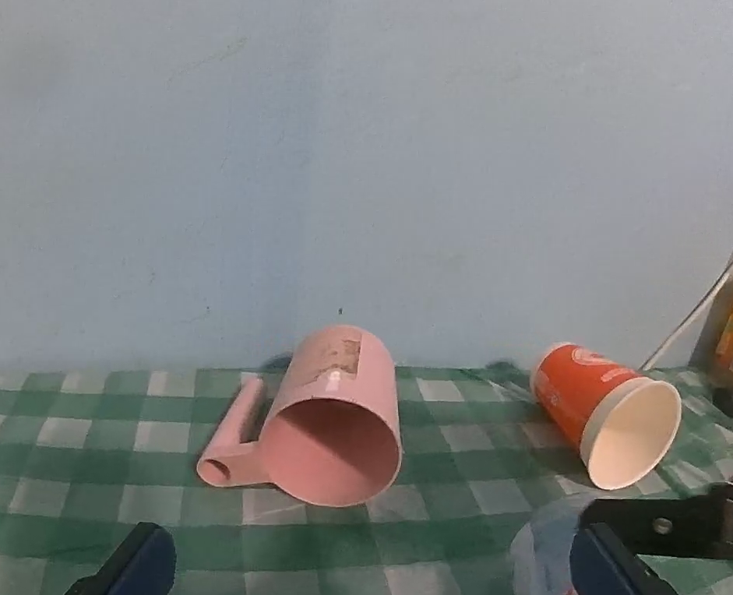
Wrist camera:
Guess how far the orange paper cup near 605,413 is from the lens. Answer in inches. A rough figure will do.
11

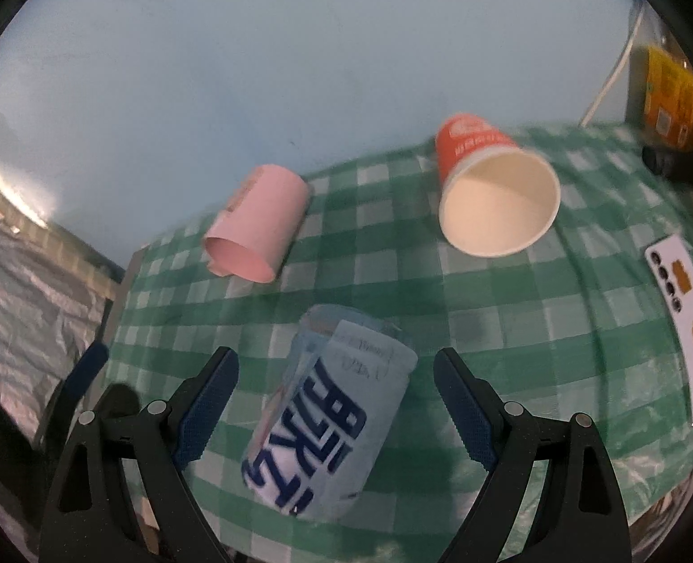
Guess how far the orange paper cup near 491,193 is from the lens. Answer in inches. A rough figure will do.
8

